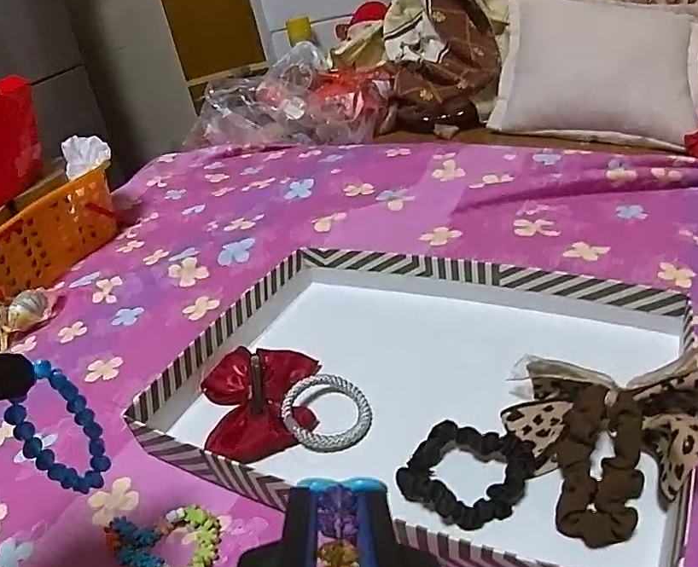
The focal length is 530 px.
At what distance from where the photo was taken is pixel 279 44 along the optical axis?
135.5 cm

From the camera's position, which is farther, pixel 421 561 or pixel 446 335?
pixel 446 335

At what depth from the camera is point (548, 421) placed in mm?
279

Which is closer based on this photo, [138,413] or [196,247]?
[138,413]

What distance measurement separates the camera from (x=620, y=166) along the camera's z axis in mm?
589

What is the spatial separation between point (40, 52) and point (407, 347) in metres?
1.500

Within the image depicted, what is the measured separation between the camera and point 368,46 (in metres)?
1.101

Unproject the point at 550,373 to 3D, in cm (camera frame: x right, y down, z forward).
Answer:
(11.8, 4.9, 28.5)

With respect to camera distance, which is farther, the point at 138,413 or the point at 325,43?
the point at 325,43

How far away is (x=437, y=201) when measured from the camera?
0.567 m

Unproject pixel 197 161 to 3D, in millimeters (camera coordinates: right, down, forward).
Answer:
(-293, -248, 986)

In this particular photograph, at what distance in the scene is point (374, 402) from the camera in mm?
331

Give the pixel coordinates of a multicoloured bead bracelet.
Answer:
[163,545]

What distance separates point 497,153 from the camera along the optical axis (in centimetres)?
68.3

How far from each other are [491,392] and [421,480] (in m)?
0.091

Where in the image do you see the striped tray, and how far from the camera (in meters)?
(487, 278), 0.388 meters

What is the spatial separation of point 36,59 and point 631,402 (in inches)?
64.49

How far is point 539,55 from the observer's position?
0.899 metres

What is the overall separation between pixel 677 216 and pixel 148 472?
55.5 cm
